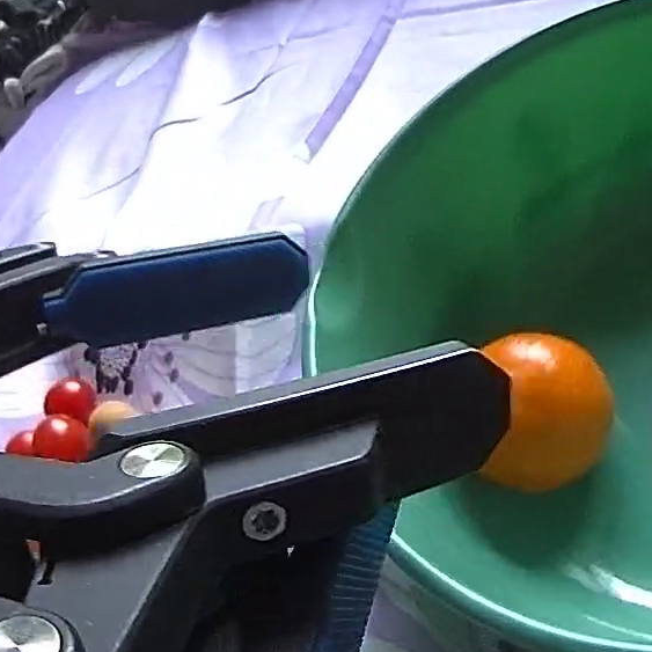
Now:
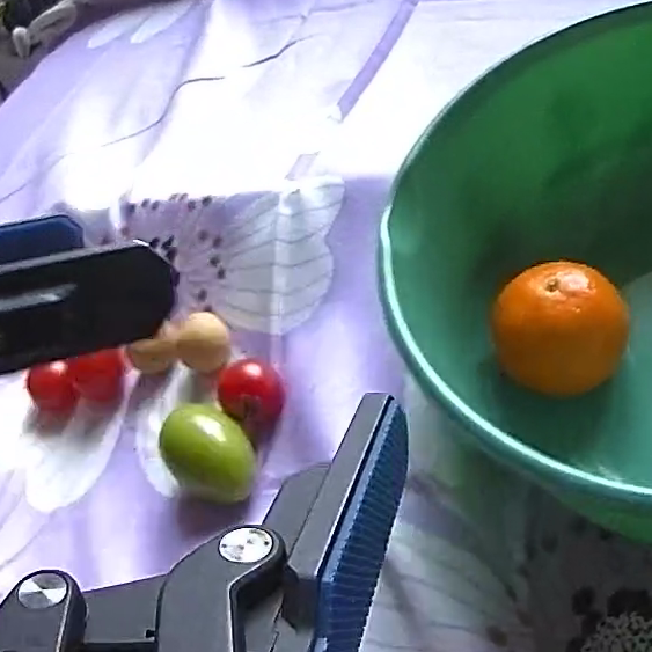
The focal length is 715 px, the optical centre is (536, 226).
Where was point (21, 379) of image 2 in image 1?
[3, 451]
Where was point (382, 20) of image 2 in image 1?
[357, 43]
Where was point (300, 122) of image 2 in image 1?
[269, 163]
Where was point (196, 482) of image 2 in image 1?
hidden
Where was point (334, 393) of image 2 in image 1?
hidden
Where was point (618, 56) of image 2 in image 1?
[589, 66]
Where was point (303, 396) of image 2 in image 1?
hidden
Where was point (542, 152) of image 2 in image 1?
[511, 183]
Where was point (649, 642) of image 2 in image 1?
out of view
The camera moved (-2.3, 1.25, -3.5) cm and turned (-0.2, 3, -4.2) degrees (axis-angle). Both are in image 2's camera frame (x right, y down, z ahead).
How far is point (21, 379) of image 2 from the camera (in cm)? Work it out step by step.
Match in image 1: (3, 451)
Lens distortion: too large to triangulate
Estimated depth ≈ 29.1 cm
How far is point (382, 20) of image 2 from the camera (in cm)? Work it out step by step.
Match in image 1: (357, 43)
Lens distortion: too large to triangulate
Estimated depth ≈ 46.8 cm
